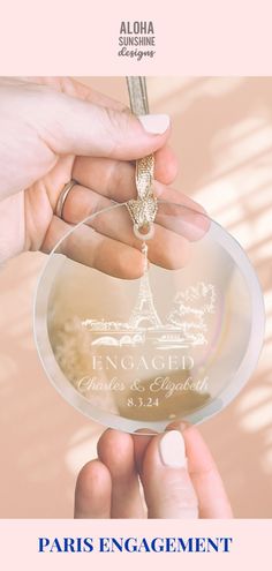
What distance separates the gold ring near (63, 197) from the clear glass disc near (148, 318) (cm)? 7.0
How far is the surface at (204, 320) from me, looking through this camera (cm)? 47.8
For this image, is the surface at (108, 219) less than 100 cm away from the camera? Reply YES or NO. YES
